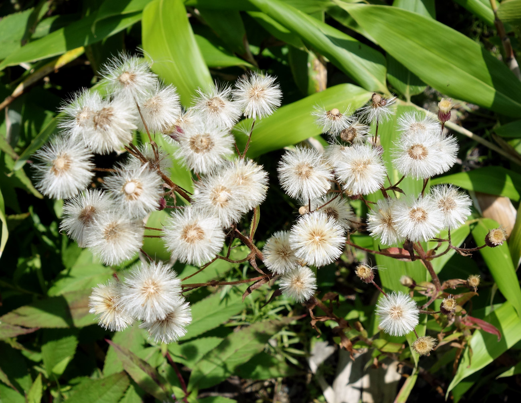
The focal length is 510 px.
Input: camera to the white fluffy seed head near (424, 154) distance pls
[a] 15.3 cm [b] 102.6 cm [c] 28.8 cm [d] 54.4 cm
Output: [a] 15.3 cm
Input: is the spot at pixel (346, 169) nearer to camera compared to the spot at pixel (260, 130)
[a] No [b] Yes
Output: [b] Yes
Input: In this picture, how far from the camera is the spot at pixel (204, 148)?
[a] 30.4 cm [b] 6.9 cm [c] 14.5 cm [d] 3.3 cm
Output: [c] 14.5 cm
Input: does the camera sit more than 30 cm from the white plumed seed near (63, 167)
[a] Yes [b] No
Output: [b] No
